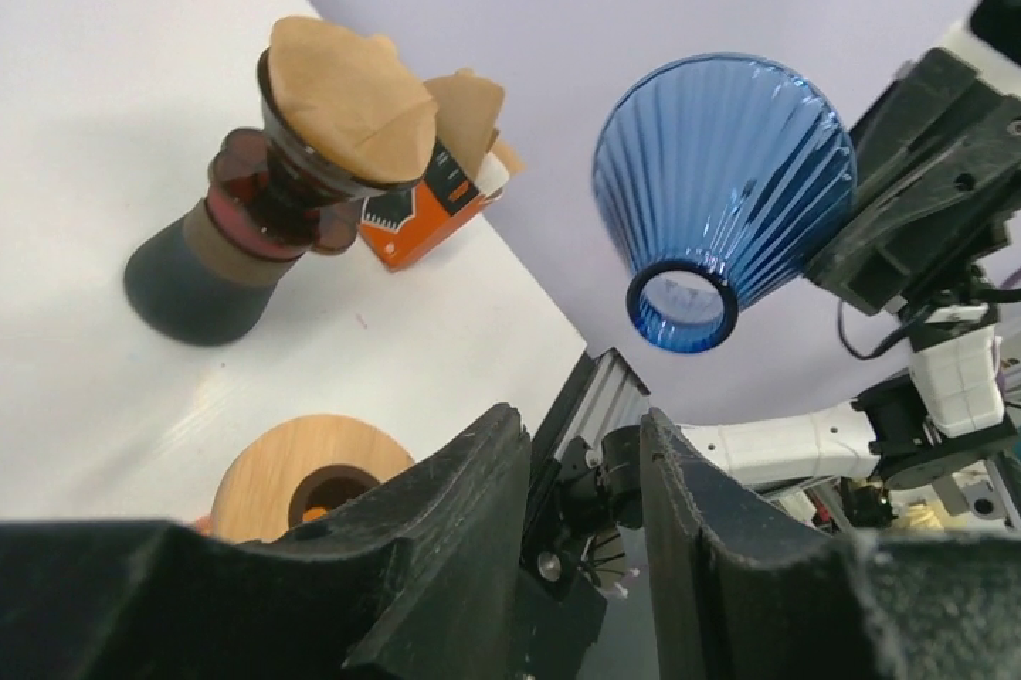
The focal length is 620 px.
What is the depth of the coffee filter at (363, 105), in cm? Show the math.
Physical size: about 9.6 cm
Edges: (268, 78), (435, 127)
Size in the image = sqrt((435 - 268)^2 + (127 - 78)^2) = 174 px
Distance = focal length * physical size / size in the image = 620 * 9.6 / 174 = 34.2 cm
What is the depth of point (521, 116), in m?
0.790
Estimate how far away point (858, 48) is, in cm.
67.7
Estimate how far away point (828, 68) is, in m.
0.692
